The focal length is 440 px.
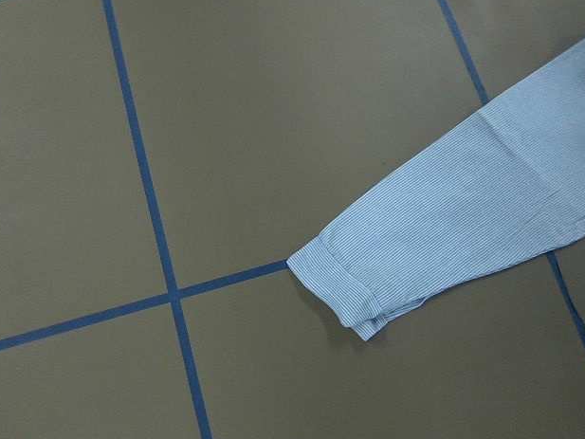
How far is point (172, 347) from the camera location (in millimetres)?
440

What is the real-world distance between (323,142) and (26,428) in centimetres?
41.6

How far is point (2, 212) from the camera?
1.518 feet

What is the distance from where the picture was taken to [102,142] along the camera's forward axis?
486mm

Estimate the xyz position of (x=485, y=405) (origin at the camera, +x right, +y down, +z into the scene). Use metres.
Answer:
(0.194, 0.186, 0.442)

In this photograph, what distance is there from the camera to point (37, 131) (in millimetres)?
486

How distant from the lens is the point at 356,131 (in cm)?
50.5

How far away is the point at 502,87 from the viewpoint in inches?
20.78

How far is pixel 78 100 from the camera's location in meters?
0.497

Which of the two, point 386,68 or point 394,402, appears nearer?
point 394,402

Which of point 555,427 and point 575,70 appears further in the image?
point 575,70

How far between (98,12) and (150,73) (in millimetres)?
104

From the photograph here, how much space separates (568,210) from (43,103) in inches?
23.65

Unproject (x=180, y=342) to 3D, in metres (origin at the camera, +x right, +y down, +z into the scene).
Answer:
(-0.112, 0.124, 0.441)

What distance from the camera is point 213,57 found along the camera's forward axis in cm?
51.8

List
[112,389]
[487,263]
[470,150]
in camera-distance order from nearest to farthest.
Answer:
[112,389], [487,263], [470,150]

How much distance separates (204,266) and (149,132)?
0.165 metres

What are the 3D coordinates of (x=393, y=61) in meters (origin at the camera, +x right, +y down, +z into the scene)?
(0.121, -0.189, 0.528)

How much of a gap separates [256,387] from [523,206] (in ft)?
1.147

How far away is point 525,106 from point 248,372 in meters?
0.435

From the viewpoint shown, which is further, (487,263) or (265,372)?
(487,263)

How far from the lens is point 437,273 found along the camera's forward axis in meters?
0.468

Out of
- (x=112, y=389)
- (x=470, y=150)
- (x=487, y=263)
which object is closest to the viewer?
(x=112, y=389)
